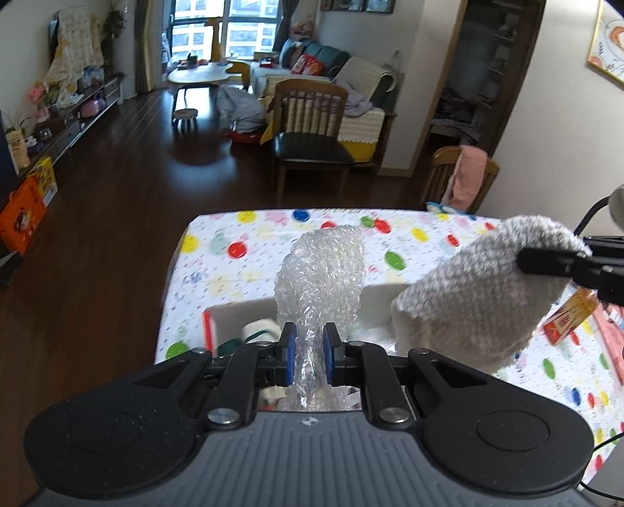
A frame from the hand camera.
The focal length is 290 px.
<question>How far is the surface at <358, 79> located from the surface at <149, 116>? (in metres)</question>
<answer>2.35</answer>
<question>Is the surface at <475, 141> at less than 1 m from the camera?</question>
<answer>no</answer>
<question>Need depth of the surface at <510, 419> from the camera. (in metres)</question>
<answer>0.05</answer>
